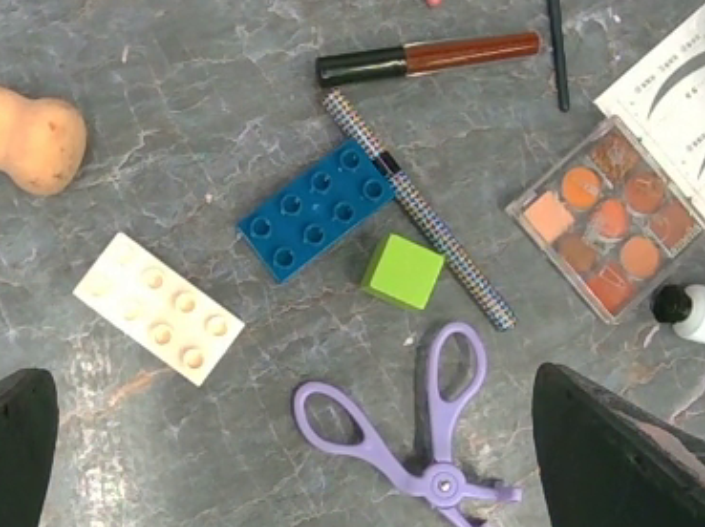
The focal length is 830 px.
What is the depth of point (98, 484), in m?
0.344
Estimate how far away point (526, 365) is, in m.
0.366
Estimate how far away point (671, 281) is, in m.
0.376
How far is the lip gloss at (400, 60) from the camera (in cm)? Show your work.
Actual span ≈ 10.2 cm
Edges: (316, 73), (539, 41)
Apparent span = sqrt((539 - 316)^2 + (73 - 41)^2) = 225 px
Distance = focal length * actual span / apparent span = 830 * 10.2 / 225 = 37.6 cm
